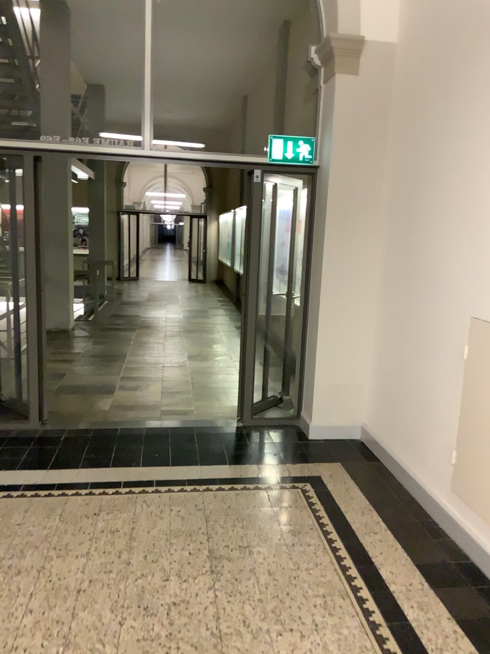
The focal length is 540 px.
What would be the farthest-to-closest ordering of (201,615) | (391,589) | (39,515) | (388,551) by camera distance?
(39,515), (388,551), (391,589), (201,615)

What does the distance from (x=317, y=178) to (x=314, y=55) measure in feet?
2.87

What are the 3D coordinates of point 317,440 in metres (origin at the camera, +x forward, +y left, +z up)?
(4.28, -0.57, -0.89)

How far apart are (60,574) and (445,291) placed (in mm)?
2495

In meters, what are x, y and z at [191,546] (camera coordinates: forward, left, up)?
(2.81, 0.28, -1.13)

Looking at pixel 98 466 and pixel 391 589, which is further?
pixel 98 466

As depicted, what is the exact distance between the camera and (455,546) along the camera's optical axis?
2888 millimetres

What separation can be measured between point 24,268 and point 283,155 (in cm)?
233

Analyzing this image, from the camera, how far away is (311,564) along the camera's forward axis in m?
2.70

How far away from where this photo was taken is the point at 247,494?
3385mm

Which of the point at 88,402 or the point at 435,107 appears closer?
the point at 435,107

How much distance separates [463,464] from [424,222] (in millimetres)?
1474

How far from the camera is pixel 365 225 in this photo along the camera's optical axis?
4138 millimetres

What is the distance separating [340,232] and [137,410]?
2.31 metres

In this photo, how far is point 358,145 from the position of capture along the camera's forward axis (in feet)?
13.2

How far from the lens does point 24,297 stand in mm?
4585

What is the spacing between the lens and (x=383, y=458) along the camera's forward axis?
3.94 m

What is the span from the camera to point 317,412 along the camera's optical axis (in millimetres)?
4329

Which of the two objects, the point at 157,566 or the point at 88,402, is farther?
the point at 88,402

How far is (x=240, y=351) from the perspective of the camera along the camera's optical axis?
4.56 meters

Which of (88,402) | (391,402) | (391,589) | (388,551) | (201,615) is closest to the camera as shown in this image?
(201,615)

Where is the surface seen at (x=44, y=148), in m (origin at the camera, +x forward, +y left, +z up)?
(4.04, 1.49, 1.33)

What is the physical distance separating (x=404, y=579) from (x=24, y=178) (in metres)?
3.97
